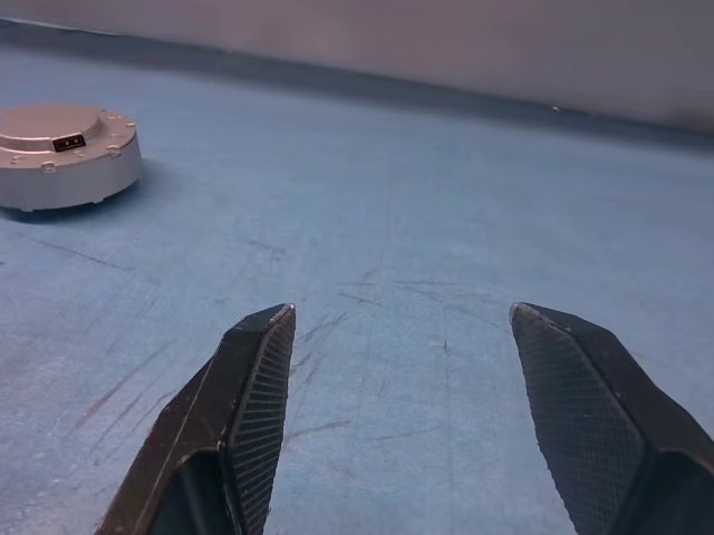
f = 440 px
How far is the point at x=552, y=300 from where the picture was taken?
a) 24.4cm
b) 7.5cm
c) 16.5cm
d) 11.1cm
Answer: a
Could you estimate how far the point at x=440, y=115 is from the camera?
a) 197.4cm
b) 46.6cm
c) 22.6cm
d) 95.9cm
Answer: b
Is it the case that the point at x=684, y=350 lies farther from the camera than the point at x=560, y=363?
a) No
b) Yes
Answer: b
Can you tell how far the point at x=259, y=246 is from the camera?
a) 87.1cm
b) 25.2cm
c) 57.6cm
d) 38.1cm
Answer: b
